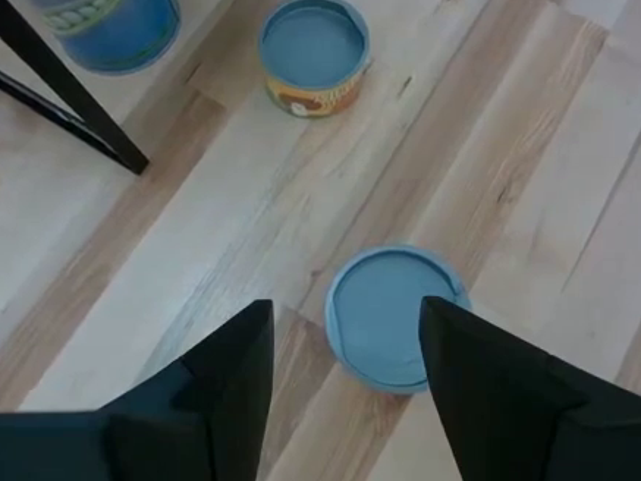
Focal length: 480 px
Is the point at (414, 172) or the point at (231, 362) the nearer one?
The point at (231, 362) sits closer.
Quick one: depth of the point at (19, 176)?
Its depth is about 0.284 meters.
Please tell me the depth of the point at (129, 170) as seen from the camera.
It's roughly 0.286 meters from the lens.
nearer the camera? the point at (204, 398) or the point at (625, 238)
The point at (204, 398) is in front.
